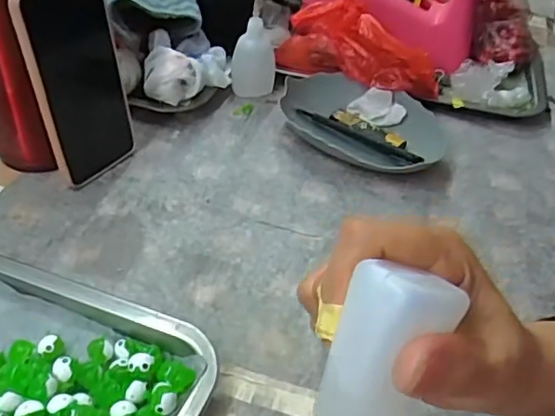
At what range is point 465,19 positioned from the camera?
63.7 cm

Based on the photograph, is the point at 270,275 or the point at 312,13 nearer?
the point at 270,275

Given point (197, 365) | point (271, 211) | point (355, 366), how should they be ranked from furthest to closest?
point (271, 211), point (197, 365), point (355, 366)

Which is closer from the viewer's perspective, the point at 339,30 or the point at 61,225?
the point at 61,225

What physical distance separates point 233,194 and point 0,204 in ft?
0.614

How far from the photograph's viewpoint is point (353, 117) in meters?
0.569

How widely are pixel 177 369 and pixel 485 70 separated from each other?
0.452 m

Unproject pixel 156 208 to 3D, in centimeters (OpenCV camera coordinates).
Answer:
(-9.9, 0.1, 47.8)

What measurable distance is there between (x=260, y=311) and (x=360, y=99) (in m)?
0.271

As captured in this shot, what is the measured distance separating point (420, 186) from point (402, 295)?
35.7 cm

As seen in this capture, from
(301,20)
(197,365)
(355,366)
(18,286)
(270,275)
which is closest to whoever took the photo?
(355,366)

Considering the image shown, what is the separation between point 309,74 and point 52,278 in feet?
1.126

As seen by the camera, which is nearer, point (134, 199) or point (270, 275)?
point (270, 275)

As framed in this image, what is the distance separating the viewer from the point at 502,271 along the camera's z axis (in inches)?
17.65

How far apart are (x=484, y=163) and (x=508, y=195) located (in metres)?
0.047

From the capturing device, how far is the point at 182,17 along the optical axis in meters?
0.560

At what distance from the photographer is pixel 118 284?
416 mm

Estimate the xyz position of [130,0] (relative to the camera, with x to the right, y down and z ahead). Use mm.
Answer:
(-132, -187, 525)

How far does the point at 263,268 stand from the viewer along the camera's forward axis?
0.438m

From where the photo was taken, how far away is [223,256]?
0.443 metres

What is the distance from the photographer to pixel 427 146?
0.550 metres

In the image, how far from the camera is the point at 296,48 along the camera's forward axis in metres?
0.625

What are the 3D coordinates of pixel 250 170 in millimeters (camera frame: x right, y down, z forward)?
(-24, -33, 523)
